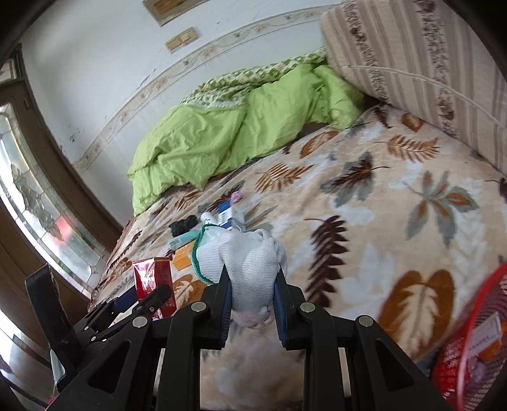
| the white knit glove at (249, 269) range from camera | 0.111 m |
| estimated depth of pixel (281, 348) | 0.186 m |
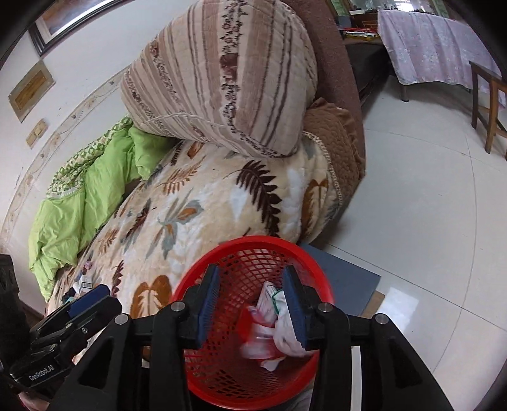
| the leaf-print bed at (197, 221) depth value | 0.337 m |
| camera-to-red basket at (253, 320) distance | 0.264 m |
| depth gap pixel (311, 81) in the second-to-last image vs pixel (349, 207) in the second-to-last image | 0.264 m |
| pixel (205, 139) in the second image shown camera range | 0.501 m |
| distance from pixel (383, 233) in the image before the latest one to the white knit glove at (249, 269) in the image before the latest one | 0.212 m |
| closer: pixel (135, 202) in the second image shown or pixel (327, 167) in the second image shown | pixel (327, 167) in the second image shown |
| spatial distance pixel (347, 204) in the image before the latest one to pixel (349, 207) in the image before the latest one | 0.011 m |
